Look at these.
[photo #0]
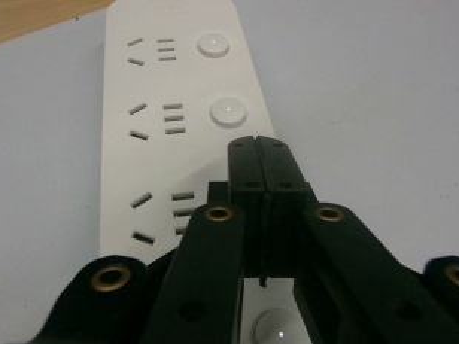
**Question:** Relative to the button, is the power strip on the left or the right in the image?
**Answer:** left

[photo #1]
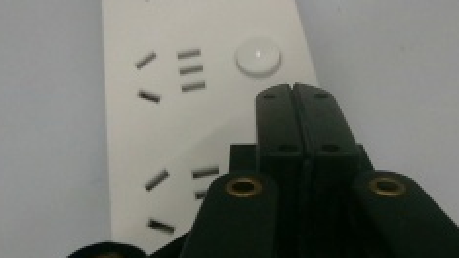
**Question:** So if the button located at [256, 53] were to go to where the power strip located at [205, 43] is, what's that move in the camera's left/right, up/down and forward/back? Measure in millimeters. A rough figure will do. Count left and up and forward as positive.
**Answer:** 17, 4, 4

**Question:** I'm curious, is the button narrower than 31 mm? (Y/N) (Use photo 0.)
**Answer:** Y

